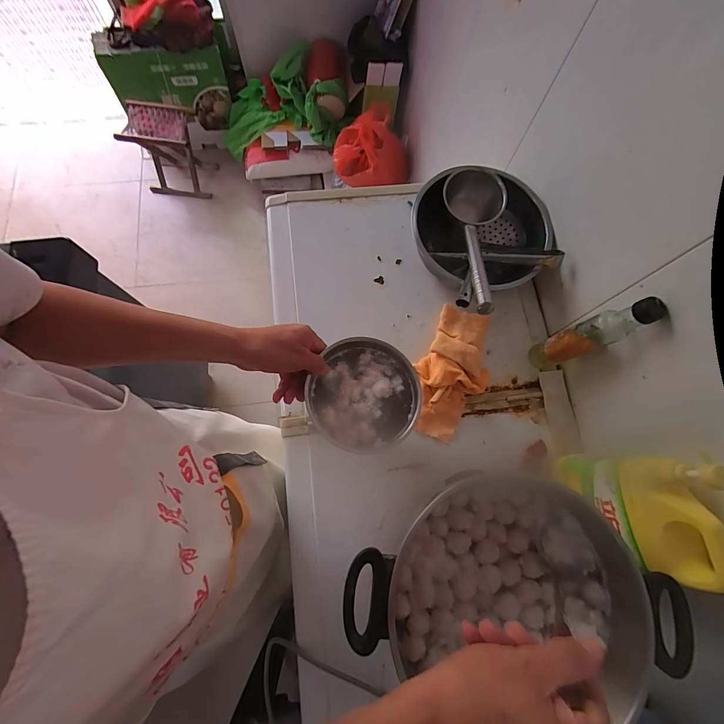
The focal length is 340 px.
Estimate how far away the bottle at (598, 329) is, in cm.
54.9
